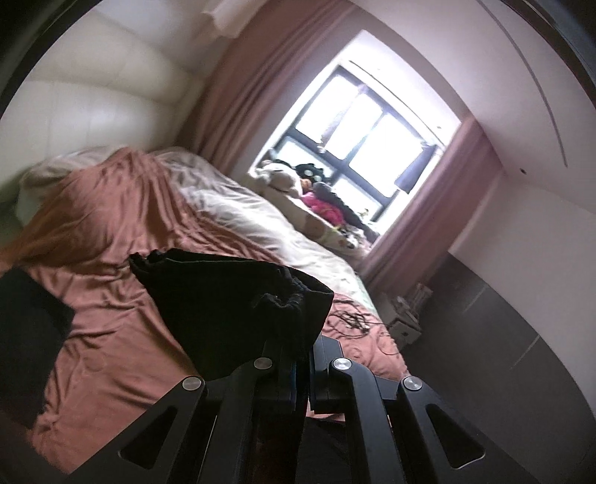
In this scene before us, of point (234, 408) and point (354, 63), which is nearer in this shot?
point (234, 408)

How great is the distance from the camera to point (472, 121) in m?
1.257

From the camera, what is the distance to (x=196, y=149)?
1.359 metres

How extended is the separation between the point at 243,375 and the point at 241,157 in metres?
1.632

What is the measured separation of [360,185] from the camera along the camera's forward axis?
242.0 centimetres

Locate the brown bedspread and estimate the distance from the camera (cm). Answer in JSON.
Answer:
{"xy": [123, 238], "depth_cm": 52.6}

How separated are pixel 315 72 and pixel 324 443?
76.34 inches

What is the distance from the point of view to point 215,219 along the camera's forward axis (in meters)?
0.995

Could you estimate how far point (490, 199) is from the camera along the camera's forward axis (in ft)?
5.142

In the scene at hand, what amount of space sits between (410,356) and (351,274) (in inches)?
37.75

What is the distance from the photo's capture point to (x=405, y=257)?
1.726m

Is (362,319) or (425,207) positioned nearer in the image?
(362,319)

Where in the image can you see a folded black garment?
(29, 335)

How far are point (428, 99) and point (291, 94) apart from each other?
1.290m

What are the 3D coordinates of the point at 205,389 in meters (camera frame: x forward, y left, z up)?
(0.064, 0.032, -0.046)

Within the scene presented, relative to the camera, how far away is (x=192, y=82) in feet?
3.531

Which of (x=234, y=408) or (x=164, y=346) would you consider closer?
(x=234, y=408)

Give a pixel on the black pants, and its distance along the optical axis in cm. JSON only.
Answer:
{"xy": [239, 298], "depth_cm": 11.7}

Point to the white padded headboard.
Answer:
(93,93)

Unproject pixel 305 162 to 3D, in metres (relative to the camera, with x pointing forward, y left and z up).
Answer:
(2.300, -0.067, 1.008)

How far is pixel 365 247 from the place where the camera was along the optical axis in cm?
187.3
